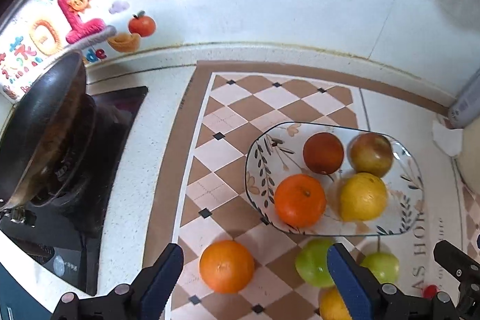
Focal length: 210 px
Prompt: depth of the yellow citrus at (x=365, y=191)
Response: ~21.8 cm

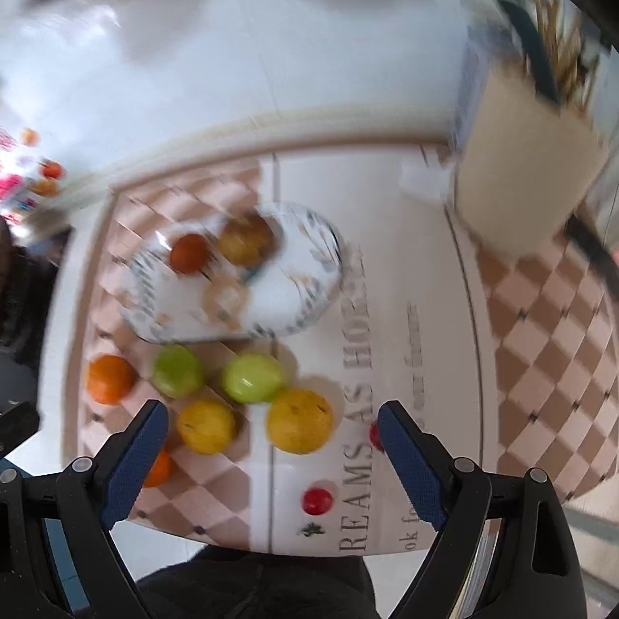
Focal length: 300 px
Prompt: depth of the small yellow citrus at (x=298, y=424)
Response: ~23.4 cm

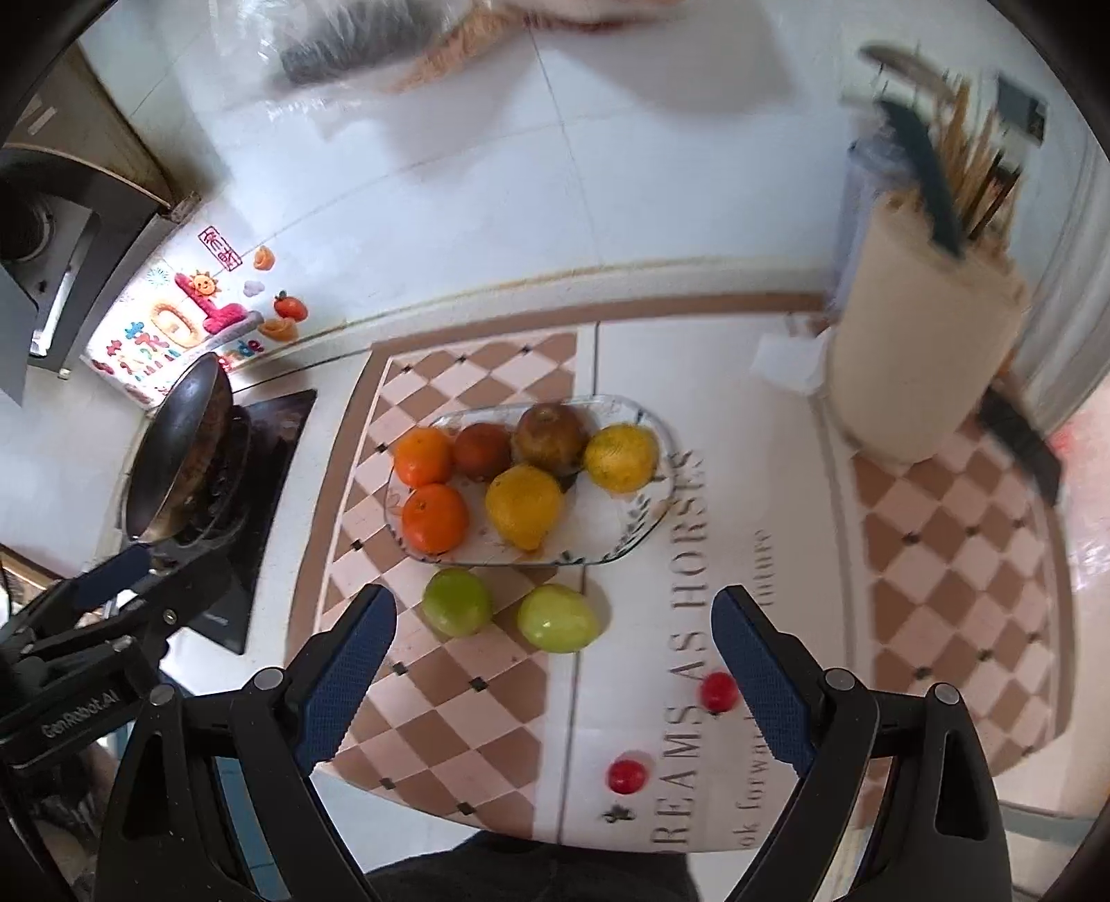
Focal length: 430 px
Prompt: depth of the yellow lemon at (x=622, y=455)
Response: ~32.3 cm

